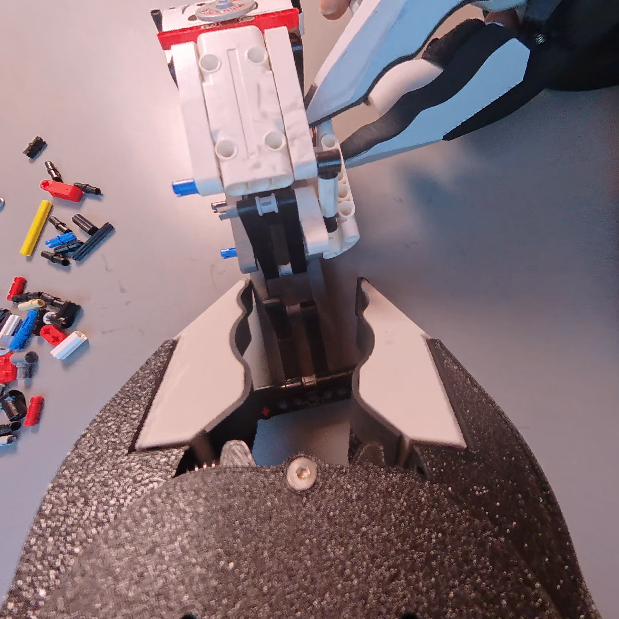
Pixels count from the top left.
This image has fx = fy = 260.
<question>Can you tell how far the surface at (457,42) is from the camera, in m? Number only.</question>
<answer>0.123</answer>
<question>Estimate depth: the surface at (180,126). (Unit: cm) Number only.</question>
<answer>19.1</answer>
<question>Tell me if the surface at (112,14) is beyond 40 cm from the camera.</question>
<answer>Nope</answer>
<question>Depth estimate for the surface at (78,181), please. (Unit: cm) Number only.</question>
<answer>18.1</answer>
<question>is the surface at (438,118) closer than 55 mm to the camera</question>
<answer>Nope</answer>
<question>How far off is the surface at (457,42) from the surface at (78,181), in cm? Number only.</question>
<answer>24.1</answer>
